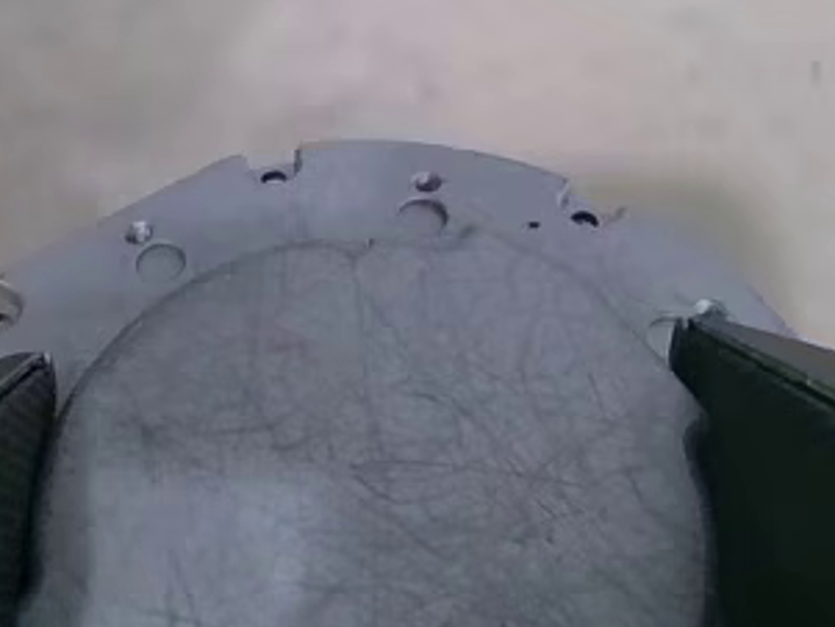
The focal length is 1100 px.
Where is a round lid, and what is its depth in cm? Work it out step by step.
Position in the image: (364, 622)
Edge pixels: (31, 601), (705, 538)
Apparent span = sqrt((705 - 31)**2 + (601 - 538)**2) = 677 px
Actual span ~ 5.4 cm
Distance from the camera = focal length * actual span / apparent span = 1100 * 5.4 / 677 = 8.8 cm
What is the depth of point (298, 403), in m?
0.096
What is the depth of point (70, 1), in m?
0.198
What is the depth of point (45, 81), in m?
0.188
